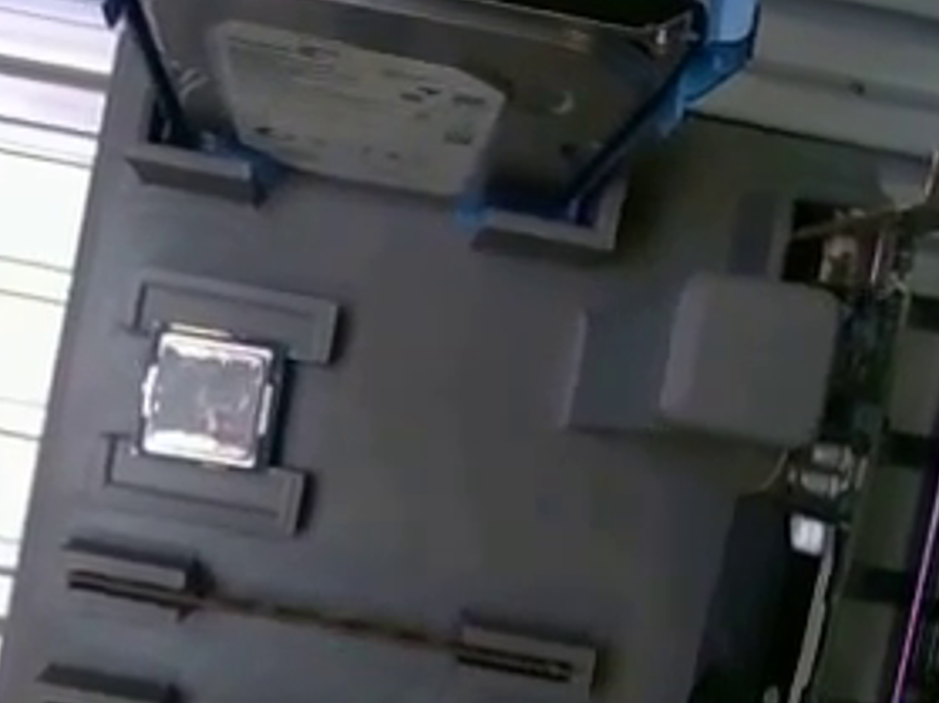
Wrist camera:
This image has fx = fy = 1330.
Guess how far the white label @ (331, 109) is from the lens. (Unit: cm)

~29.6cm

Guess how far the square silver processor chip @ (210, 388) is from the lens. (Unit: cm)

~36.0cm

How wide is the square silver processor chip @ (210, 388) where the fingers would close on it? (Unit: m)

~0.036m

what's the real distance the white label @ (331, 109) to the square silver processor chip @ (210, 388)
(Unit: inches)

~3.7in

